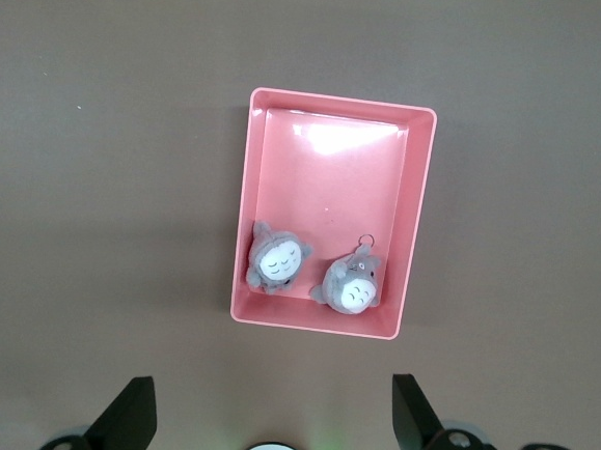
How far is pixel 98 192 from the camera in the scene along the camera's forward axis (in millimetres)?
644

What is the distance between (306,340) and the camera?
68.2cm

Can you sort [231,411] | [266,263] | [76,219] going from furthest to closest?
[231,411], [76,219], [266,263]

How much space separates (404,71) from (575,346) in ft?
1.776

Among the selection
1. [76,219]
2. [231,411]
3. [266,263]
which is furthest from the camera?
[231,411]

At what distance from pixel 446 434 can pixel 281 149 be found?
551 mm

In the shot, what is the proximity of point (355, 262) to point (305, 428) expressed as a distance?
336 millimetres

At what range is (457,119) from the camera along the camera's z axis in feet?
1.996

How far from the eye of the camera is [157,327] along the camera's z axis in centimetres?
68.4

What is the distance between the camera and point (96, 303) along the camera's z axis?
68.0cm

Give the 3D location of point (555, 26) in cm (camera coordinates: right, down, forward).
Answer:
(36.7, -28.6, 58.1)

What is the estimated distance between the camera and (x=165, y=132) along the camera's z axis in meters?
0.624

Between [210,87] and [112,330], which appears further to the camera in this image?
[112,330]

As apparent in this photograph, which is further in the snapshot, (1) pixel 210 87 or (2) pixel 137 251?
(2) pixel 137 251

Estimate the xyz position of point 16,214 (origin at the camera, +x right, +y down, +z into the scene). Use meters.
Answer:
(-0.468, -0.018, 0.654)

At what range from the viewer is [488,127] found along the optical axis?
609 mm

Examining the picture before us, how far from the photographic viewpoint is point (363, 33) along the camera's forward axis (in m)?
0.590

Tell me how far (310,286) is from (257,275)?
0.108 m

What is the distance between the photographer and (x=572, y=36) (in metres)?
0.582

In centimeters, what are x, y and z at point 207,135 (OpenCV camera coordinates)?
(-14.4, -13.8, 62.3)

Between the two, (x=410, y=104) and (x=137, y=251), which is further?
(x=137, y=251)

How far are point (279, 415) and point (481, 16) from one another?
720 millimetres

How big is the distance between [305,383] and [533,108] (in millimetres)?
574
